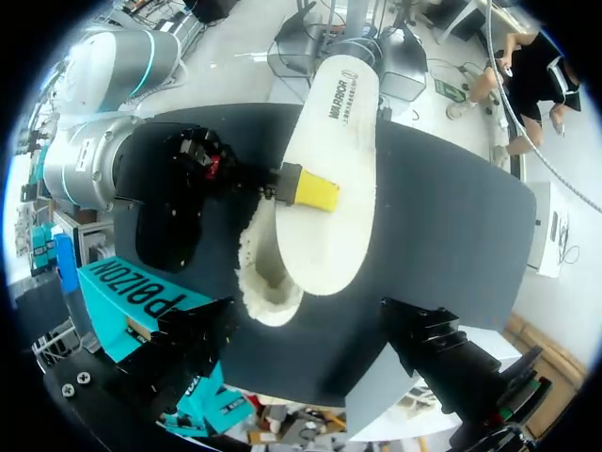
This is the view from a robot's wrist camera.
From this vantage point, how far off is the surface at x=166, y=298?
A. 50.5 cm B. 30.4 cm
B

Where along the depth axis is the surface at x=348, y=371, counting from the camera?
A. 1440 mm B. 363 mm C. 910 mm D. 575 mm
B

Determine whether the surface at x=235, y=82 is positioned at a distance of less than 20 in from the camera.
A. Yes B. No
B

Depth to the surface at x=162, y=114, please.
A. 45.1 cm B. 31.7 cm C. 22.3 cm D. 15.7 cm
B

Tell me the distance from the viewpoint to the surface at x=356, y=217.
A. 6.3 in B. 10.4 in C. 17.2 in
A

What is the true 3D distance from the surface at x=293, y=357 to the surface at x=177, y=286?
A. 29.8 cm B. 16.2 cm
A

